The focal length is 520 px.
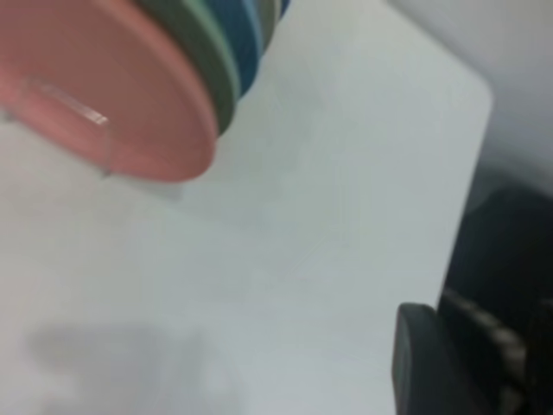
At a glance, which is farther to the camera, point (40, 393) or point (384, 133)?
point (384, 133)

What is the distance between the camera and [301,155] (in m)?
0.537

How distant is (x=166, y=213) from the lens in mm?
463

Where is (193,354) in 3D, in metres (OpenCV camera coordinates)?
(-0.067, 0.121, 0.450)

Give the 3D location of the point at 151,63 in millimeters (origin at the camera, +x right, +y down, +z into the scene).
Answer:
(-69, -86, 305)

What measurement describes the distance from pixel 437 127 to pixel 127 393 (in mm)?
448

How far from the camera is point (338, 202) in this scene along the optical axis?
545mm

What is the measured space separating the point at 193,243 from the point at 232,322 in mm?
79

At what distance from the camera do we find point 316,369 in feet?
1.630

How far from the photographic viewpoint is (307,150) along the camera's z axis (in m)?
0.541

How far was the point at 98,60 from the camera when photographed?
337 mm

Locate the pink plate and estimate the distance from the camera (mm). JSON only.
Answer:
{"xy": [96, 87], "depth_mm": 368}

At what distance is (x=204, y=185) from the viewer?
48.4 cm

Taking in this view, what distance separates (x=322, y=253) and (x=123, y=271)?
194mm

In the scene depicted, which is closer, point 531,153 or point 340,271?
point 340,271

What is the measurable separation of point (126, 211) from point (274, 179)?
0.483 feet

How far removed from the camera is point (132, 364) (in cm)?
42.7

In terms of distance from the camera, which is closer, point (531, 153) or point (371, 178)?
point (371, 178)
